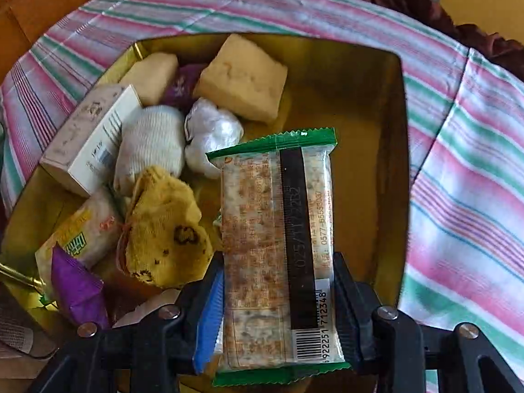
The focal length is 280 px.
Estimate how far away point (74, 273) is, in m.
0.134
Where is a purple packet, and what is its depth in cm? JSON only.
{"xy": [78, 288], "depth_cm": 12.9}
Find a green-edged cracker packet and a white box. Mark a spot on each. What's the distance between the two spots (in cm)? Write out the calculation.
Green-edged cracker packet: pixel (277, 179), depth ≈ 11.4 cm
White box: pixel (80, 158), depth ≈ 17.6 cm
Gap in the image plane ≈ 15.1 cm
Depth gap = 17.6 - 11.4 = 6.2 cm
Distance = sqrt(gap in the image plane^2 + depth gap^2) = sqrt(15.1^2 + 6.2^2) = 16.3 cm
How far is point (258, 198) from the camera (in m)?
0.111
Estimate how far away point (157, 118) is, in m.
0.199
